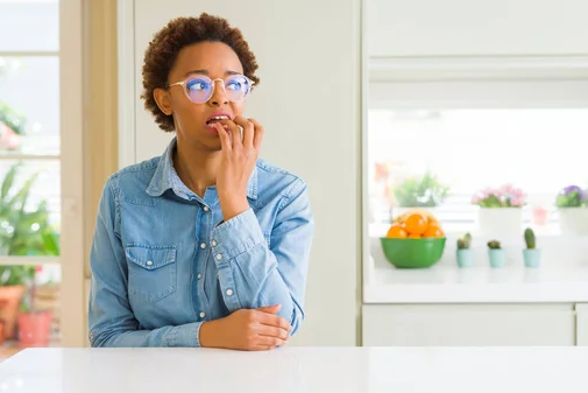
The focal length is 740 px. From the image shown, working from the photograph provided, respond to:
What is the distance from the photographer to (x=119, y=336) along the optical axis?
1475mm

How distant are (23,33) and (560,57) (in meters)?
2.00

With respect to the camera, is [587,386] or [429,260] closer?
[587,386]

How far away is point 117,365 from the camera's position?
116 cm

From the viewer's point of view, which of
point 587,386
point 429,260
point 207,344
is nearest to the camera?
point 587,386

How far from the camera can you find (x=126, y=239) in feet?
4.93

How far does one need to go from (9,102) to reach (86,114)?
14.1 inches

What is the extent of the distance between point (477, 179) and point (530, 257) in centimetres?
43

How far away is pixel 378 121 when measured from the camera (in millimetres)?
3244

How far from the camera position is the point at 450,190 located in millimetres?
3272

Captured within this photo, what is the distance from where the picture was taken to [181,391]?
999 millimetres

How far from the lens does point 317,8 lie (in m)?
2.44

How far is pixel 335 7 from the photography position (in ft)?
8.01

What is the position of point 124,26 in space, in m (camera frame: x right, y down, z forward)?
(-0.56, -0.56, 2.44)

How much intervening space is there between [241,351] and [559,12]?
202 centimetres

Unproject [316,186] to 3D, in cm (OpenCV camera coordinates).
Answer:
(7, -3, 246)

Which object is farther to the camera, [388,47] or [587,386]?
[388,47]

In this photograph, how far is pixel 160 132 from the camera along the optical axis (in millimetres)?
2476

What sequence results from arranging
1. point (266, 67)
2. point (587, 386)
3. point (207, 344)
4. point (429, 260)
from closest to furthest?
1. point (587, 386)
2. point (207, 344)
3. point (266, 67)
4. point (429, 260)

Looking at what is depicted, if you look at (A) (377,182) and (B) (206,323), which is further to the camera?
(A) (377,182)

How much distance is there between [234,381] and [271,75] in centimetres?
155

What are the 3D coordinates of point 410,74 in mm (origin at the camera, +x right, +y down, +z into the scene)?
(467, -491, 2988)

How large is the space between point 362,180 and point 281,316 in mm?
1102
